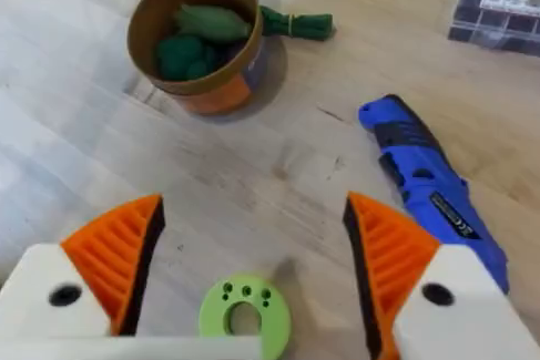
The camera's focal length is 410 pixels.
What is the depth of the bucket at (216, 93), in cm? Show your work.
True size ≈ 13.9 cm
Opposite edges: (129, 50), (264, 50)
Size in pixels = 264 - 129 = 135 px
Distance = focal length * true size / size in pixels = 410 * 13.9 / 135 = 42.2 cm
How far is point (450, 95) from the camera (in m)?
0.405
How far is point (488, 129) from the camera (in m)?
0.387
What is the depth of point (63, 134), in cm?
52.3
